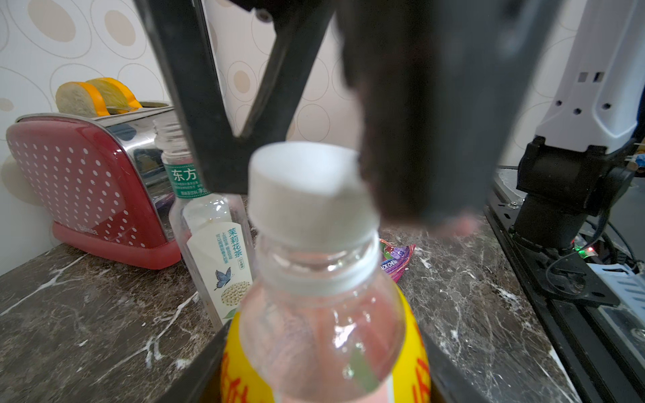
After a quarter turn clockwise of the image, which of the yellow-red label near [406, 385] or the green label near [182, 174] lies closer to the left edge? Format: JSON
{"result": "the yellow-red label"}
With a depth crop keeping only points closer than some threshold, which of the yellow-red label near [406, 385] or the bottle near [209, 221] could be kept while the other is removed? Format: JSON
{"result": "the yellow-red label"}
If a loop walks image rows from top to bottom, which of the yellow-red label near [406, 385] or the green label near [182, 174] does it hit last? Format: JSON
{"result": "the yellow-red label"}
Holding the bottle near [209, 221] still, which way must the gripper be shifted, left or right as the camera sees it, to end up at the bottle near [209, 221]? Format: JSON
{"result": "left"}
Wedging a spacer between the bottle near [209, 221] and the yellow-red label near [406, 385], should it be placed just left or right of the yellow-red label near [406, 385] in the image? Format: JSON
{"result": "left"}
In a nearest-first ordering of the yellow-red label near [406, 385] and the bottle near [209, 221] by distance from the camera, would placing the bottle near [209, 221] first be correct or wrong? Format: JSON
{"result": "wrong"}
